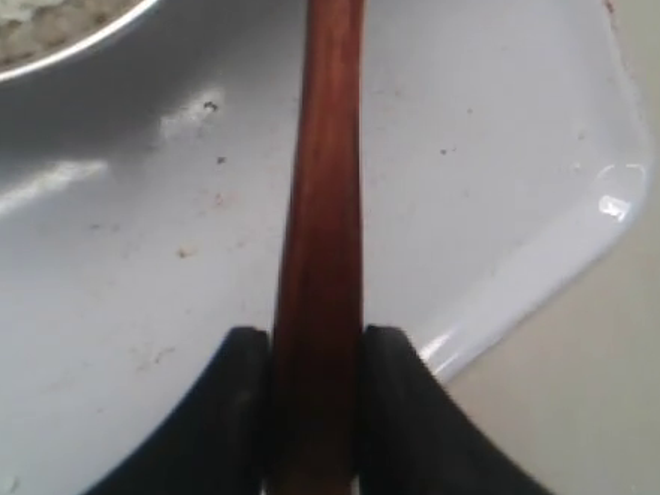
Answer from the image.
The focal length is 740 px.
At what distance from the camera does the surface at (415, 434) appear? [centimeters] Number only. 8.7
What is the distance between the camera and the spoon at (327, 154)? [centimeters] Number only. 10.4
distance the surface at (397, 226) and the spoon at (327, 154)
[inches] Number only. 5.6
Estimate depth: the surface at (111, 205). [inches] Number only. 7.9
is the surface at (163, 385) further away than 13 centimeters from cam Yes
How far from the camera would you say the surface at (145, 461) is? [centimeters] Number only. 8.0
